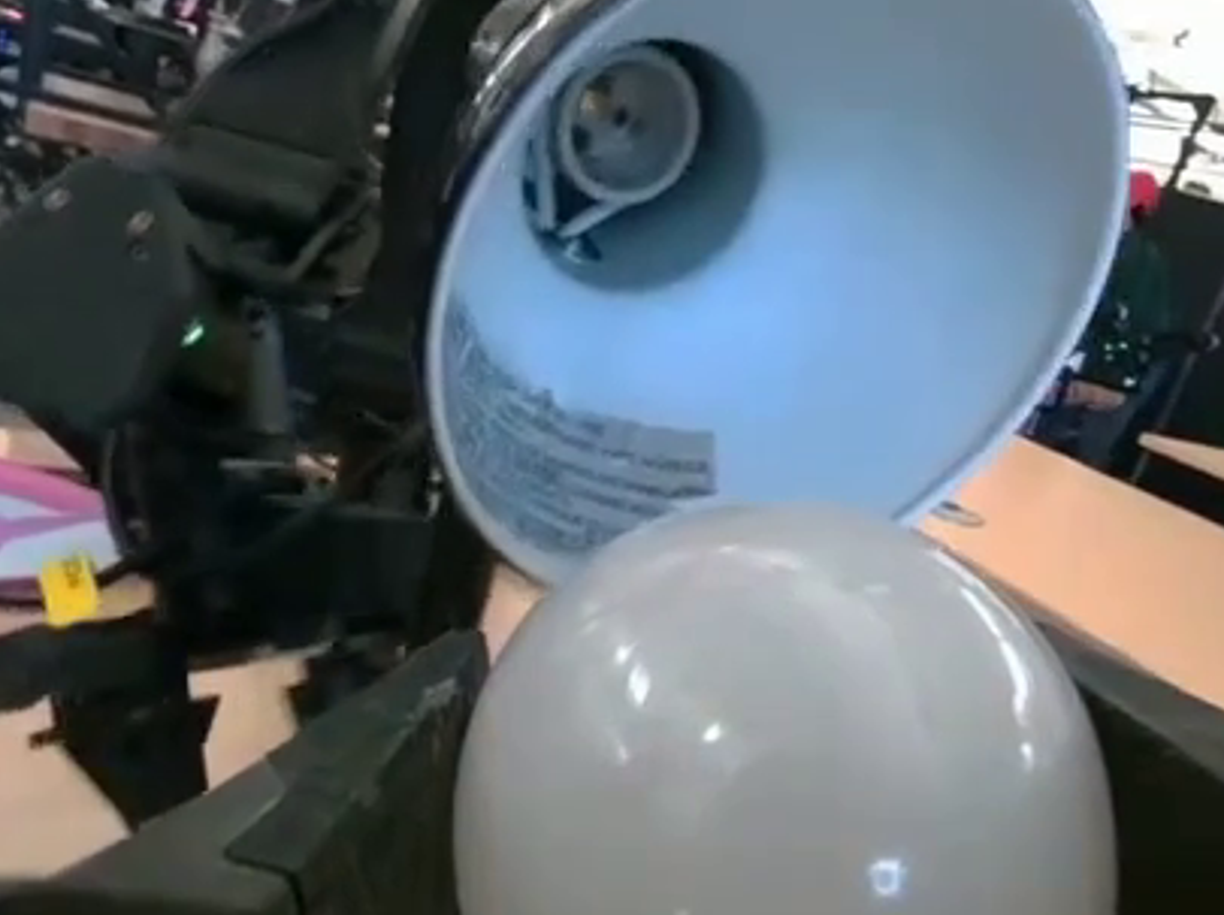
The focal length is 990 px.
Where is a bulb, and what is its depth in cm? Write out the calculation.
Position in the image: (790, 865)
Opposite edges: (460, 782), (1104, 782)
Size in pixels = 1104 - 460 = 644 px
Real size ≈ 5.4 cm
Depth = focal length × real size / size in pixels = 990 × 5.4 / 644 = 8.3 cm
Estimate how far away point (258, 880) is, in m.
0.06
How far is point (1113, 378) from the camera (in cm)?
355.7
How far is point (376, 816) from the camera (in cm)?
7.3
